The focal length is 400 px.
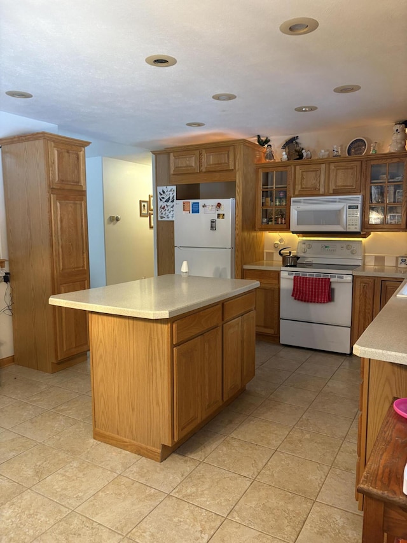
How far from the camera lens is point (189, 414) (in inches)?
93.2

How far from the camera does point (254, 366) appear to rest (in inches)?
129

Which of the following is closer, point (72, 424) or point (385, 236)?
point (72, 424)

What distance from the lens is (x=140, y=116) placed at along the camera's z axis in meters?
3.95

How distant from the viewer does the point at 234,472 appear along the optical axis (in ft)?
7.19

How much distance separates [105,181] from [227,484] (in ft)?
16.5

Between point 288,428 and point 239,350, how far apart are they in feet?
2.02

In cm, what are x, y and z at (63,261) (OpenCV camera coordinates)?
(-126, -9, 366)

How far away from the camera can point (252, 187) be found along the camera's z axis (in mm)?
4734

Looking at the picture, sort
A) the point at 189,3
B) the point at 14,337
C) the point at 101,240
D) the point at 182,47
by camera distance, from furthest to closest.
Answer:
the point at 101,240 → the point at 14,337 → the point at 182,47 → the point at 189,3

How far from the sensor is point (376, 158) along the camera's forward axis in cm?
409

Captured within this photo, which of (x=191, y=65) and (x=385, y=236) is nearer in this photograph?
(x=191, y=65)

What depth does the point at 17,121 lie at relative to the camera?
3891 mm

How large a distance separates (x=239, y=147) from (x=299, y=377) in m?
2.49

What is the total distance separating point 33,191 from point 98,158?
2730 millimetres

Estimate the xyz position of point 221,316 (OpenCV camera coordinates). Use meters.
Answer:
(0.12, 0.29, 2.67)

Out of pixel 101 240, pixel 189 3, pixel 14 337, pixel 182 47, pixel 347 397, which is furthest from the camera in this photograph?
pixel 101 240

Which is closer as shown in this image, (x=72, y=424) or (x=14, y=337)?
(x=72, y=424)

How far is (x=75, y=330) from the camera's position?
3793 mm

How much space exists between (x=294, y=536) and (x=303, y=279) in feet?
8.97

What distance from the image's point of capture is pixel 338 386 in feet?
11.0

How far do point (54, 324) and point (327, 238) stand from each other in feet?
9.97

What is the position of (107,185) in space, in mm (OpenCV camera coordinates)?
(-1479, -1318, 6211)
